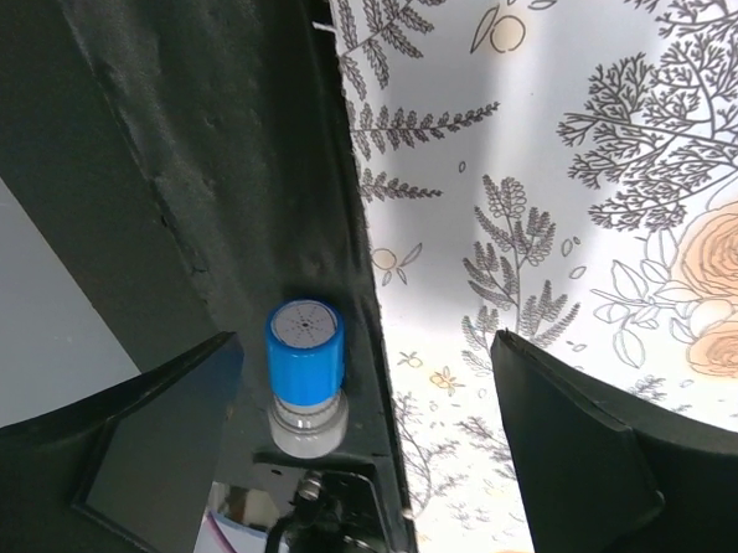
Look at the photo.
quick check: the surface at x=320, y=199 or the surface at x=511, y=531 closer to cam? It looks like the surface at x=320, y=199 is nearer.
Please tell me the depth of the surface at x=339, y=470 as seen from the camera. 26.2cm from the camera.
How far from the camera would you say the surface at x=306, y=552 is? It's 29.7cm away.
